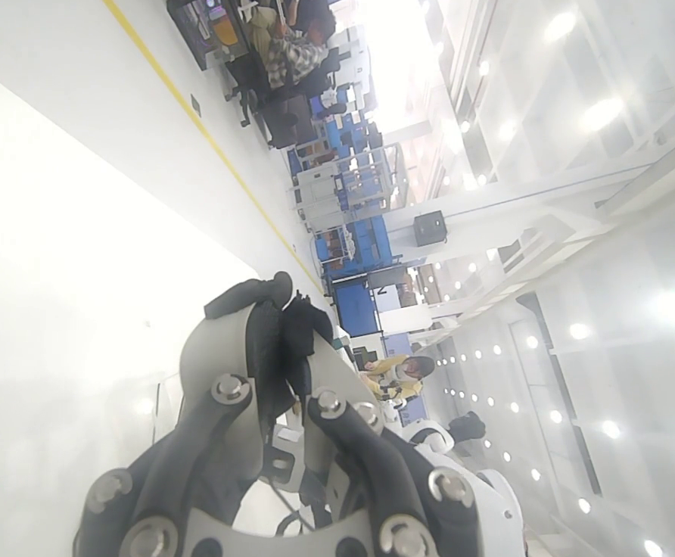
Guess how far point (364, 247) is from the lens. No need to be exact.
It's 622cm away.
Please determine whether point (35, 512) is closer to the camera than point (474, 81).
yes
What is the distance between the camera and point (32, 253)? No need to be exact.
Somewhere near 24cm.
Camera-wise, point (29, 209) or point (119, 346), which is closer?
Looks like point (29, 209).
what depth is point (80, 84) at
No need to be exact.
129cm.
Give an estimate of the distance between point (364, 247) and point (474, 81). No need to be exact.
They're about 390cm apart.
